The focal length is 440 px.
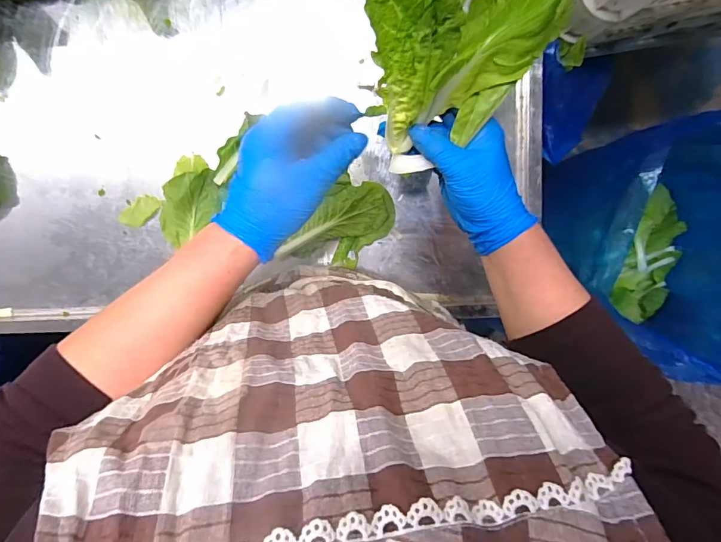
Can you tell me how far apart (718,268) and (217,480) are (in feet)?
2.944

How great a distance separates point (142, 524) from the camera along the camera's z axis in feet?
0.567

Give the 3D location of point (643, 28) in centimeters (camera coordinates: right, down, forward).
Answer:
(41.3, -35.7, 63.1)

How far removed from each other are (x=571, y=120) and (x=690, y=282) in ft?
1.428

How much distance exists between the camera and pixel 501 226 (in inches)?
15.00

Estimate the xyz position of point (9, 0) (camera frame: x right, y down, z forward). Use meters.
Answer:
(-0.461, -0.354, 0.531)

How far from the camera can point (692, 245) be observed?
0.827 m

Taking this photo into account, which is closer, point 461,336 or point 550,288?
point 461,336

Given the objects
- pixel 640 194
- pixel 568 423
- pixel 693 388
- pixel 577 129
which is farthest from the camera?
pixel 693 388

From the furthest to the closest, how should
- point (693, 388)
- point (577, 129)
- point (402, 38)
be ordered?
1. point (693, 388)
2. point (577, 129)
3. point (402, 38)

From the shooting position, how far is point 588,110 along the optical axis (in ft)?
2.169

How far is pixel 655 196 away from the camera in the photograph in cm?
83.6

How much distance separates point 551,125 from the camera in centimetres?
63.7

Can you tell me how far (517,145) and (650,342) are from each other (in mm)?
332

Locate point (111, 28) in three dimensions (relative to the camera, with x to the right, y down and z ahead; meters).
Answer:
(-0.329, -0.320, 0.541)

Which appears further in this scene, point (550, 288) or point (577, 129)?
point (577, 129)

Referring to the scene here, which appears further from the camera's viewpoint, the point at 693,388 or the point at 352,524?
the point at 693,388

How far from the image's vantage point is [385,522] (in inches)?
7.20

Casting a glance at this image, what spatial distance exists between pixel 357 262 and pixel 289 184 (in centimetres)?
28.3

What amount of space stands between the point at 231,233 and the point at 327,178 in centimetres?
8.2

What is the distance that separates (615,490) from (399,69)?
0.972ft

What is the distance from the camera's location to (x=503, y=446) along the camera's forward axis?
0.211 metres

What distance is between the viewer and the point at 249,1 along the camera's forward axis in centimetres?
53.6
